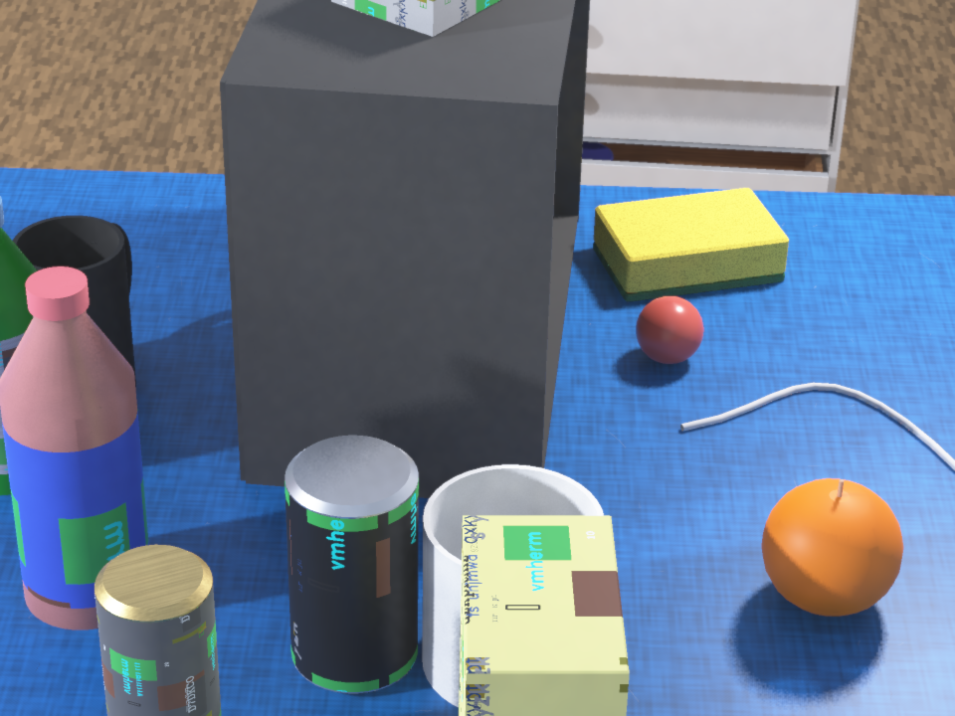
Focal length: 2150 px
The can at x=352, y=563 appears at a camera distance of 1.05 m.
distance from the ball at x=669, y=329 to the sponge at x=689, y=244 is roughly 0.11 m
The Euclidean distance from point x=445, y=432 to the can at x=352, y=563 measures 0.18 m.
